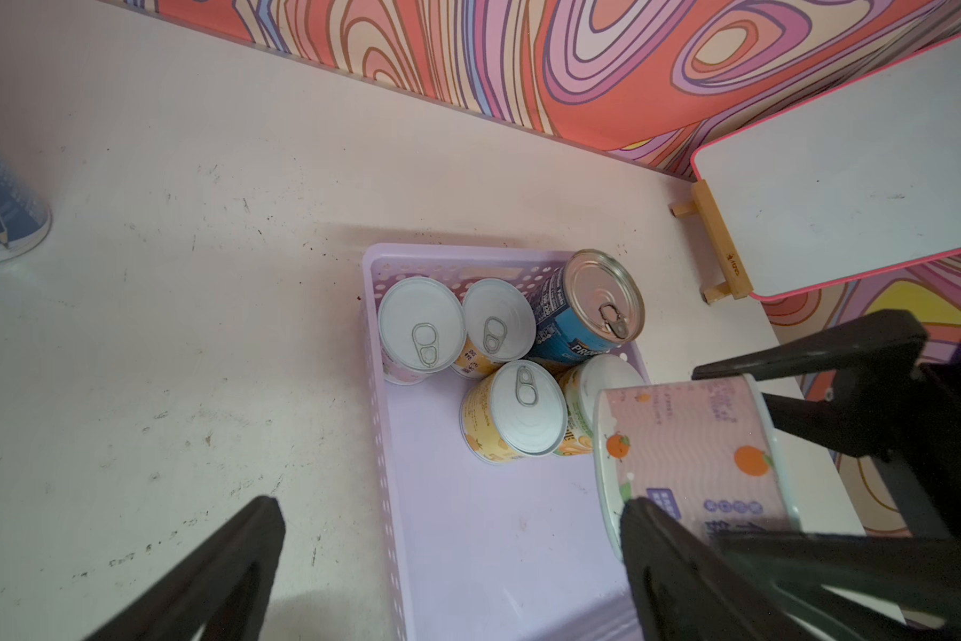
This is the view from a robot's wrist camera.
Q: In this picture, the pink can is left of the gripper or right?
A: right
Q: How far does the hand need to go straight ahead to be even with the pink can? (in mm)
A: roughly 42 millimeters
